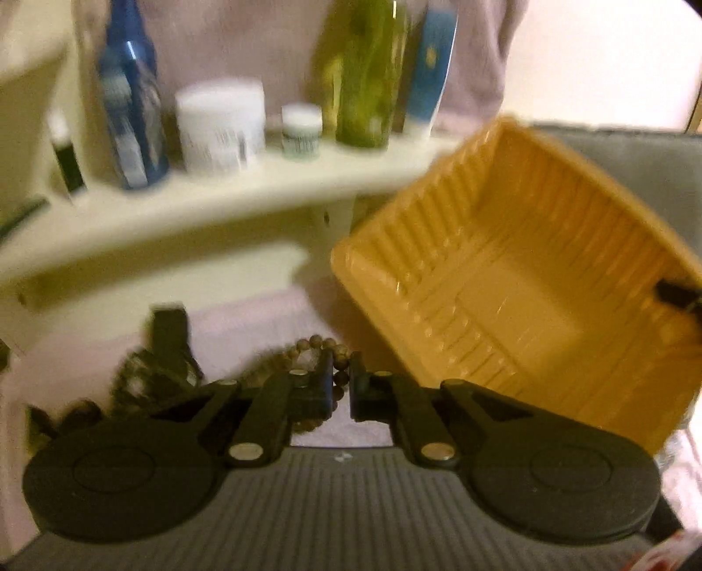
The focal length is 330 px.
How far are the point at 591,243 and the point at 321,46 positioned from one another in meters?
0.285

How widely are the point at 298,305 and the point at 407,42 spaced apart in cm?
25.5

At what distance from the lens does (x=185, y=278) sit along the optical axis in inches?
10.78

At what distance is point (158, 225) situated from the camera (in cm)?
18.1

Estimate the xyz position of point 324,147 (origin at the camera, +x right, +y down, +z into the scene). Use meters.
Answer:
(-0.017, -0.109, 0.251)

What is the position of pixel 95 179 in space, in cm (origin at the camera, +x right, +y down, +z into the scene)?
(-19.6, -8.0, 19.3)

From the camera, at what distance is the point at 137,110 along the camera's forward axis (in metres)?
0.149

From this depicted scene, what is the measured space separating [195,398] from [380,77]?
0.243 m

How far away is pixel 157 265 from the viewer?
27.8 cm

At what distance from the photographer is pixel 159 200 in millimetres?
190

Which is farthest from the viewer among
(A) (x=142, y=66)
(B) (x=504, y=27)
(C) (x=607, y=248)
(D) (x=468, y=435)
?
(B) (x=504, y=27)

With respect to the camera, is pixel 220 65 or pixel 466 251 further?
pixel 466 251

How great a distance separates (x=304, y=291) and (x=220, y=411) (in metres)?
0.195

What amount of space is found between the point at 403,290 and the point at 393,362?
0.071 metres

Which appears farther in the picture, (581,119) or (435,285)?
(581,119)

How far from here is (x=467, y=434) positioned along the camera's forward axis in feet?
0.230

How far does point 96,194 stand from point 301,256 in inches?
7.58

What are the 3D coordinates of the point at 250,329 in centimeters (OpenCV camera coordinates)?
(-7.1, 3.6, 23.8)

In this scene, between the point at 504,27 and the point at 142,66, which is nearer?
the point at 142,66

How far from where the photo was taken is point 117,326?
23.0 centimetres

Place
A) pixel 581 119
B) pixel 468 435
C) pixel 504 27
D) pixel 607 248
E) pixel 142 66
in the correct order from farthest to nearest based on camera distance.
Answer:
pixel 581 119 > pixel 504 27 > pixel 607 248 > pixel 142 66 > pixel 468 435

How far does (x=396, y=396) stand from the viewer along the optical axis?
3.43 inches

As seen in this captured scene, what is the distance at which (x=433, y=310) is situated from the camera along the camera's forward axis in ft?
0.875
